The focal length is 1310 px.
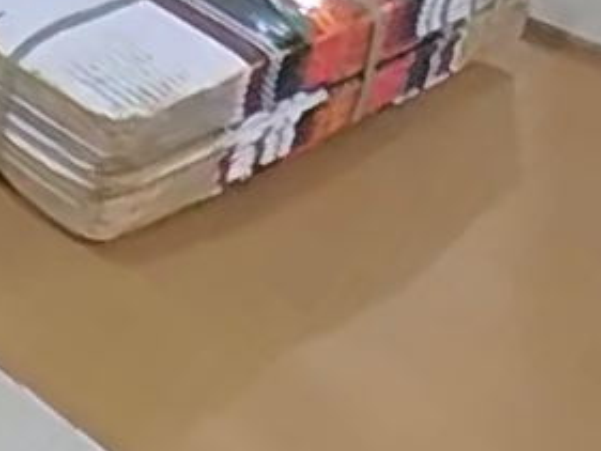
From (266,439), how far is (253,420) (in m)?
0.01

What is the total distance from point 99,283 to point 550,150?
35.3cm

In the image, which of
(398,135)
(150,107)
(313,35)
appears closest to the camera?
(150,107)

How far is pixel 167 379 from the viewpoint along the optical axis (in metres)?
0.77

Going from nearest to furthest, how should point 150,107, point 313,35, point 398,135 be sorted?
point 150,107 < point 313,35 < point 398,135

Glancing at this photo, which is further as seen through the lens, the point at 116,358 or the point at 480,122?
the point at 480,122

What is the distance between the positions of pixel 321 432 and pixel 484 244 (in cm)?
19.1

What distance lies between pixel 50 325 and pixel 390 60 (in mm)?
298

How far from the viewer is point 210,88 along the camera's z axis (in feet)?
2.44

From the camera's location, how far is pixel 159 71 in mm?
753

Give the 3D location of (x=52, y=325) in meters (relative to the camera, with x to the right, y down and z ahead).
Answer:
(-0.151, 0.061, 0.793)

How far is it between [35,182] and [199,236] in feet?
0.36

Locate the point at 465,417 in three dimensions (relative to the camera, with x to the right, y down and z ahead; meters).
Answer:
(0.092, 0.107, 0.751)

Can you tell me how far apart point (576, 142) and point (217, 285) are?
0.32 m

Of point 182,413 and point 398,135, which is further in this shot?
point 398,135

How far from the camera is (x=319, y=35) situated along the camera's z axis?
2.708ft

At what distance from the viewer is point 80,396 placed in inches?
30.52

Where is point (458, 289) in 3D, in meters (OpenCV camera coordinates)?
(0.098, 0.039, 0.826)

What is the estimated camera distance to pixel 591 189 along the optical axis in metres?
0.92

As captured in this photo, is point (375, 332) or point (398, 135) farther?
point (398, 135)

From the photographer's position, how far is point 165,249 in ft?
2.66

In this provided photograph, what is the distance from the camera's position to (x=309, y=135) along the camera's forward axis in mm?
876

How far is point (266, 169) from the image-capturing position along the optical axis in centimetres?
85.4
